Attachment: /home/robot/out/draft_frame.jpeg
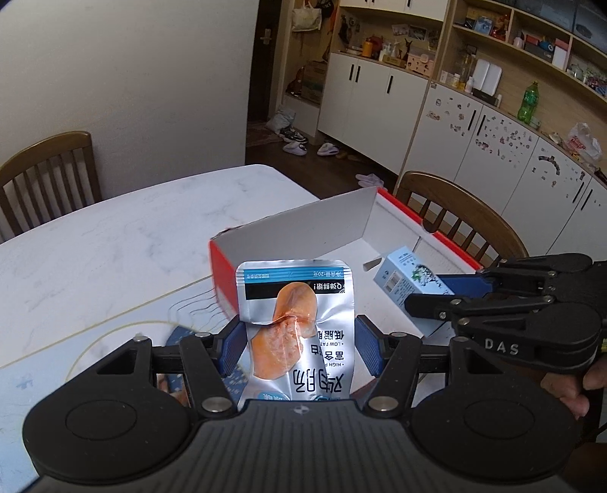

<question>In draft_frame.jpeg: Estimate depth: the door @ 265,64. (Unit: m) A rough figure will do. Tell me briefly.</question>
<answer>Maybe 2.6 m.</answer>
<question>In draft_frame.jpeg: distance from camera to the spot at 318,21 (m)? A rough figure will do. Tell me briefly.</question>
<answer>Roughly 2.2 m.</answer>
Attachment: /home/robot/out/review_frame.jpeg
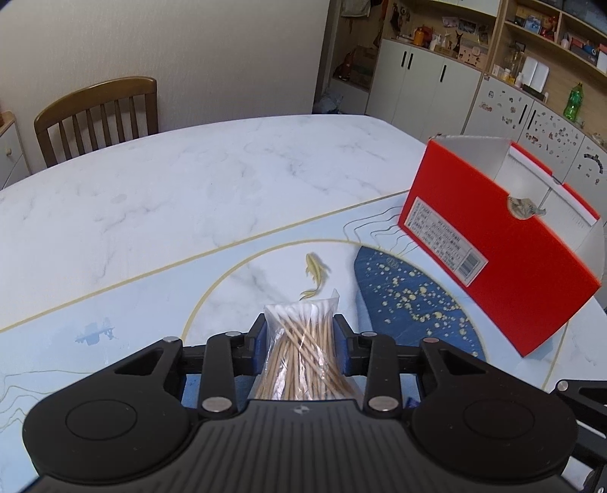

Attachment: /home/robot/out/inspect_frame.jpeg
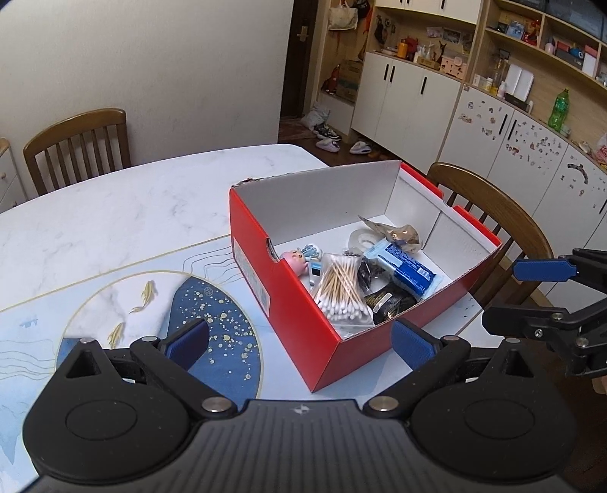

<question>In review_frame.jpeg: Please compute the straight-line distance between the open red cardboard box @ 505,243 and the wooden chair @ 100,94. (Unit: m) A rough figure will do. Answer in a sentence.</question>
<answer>I get 1.1 m.</answer>
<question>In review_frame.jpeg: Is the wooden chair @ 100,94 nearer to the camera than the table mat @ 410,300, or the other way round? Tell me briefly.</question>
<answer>Should be the table mat.</answer>
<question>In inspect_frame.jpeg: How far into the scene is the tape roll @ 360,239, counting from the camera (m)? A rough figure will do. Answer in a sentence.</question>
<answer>The depth is 0.4 m.</answer>
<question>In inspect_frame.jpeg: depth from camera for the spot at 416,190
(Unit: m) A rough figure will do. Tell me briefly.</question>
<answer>Depth: 0.4 m.</answer>
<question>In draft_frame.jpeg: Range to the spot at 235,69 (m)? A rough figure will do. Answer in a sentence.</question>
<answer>The depth is 1.0 m.</answer>
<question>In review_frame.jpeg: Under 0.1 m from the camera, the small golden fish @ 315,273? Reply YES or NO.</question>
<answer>NO.</answer>
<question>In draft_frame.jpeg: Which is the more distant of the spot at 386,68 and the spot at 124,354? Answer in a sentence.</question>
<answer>The spot at 386,68 is farther.</answer>
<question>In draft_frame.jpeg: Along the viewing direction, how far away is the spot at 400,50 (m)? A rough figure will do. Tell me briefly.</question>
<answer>Approximately 1.8 m.</answer>
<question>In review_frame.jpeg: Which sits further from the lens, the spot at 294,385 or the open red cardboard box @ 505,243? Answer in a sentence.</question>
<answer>The open red cardboard box @ 505,243 lies farther out.</answer>
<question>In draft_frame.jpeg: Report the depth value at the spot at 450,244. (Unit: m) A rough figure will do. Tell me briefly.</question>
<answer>0.3 m.</answer>
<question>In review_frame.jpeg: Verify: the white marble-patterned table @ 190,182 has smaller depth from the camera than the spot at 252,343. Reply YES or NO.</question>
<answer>NO.</answer>
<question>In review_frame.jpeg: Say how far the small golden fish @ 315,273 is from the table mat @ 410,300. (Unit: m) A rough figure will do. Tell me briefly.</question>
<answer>0.1 m or so.</answer>
